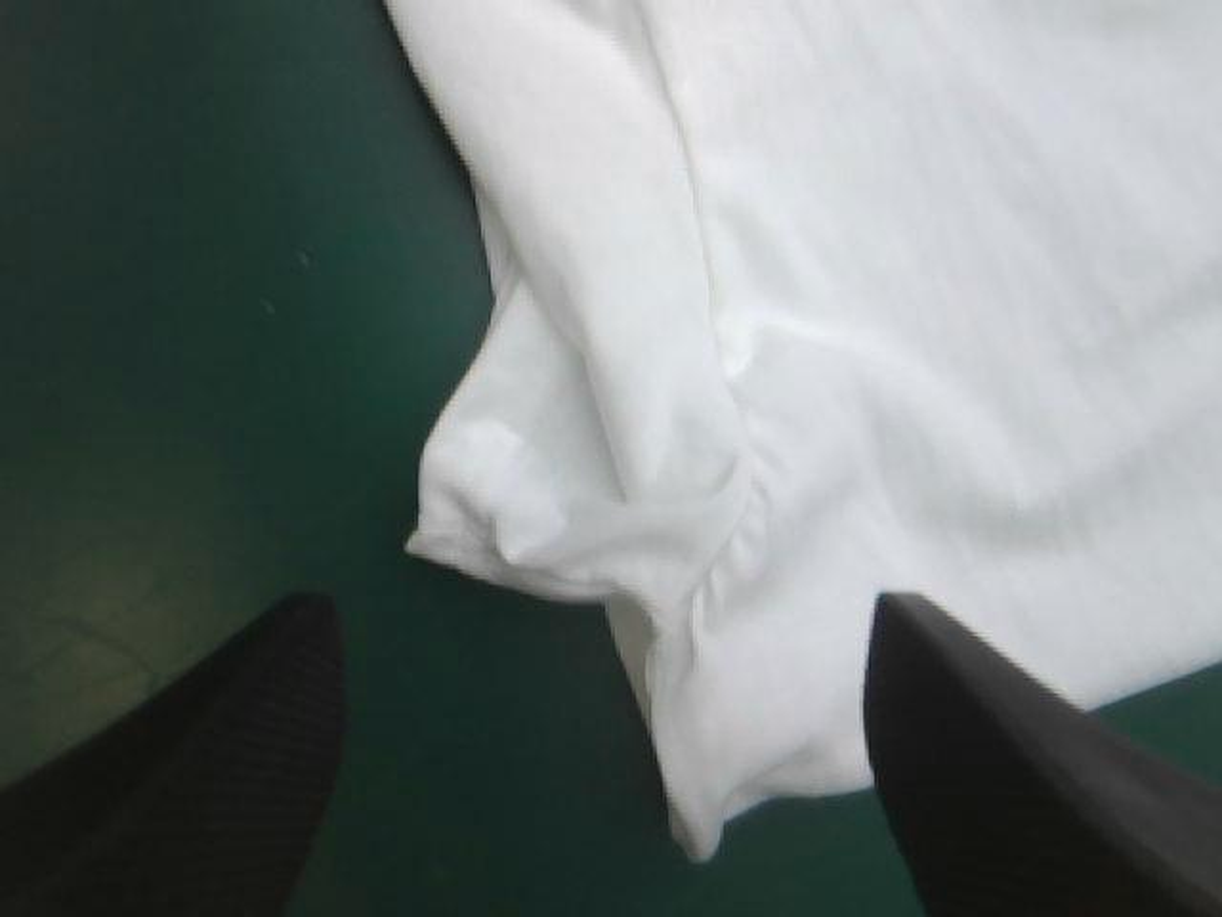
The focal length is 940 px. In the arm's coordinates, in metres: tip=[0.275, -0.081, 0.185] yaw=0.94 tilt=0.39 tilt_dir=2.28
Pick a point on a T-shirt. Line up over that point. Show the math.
T-shirt: pixel (611, 480)
Where the gripper would land: (571, 555)
Gap right in the picture ≈ 0.010 m
Gap up in the picture ≈ 0.016 m
Picture right, in the arm's axes = (cos(yaw), sin(yaw)) = (cos(0.94), sin(0.94)) = (0.590, 0.808)
Picture up, in the arm's axes = (-sin(yaw), cos(yaw)) = (-0.808, 0.590)
Move = gap right × picture right + gap up × picture up = 0.010 × (0.590, 0.808) + 0.016 × (-0.808, 0.590) = (-0.007, 0.018) m
New position = tip + move = (0.275, -0.081) + (-0.007, 0.018) = (0.268, -0.063) m
Length of the move = √((-0.007)² + 0.018²) = 0.019 m
Lined up to begin with (within 0.02 m)? 0.019 < 0.02, so yes
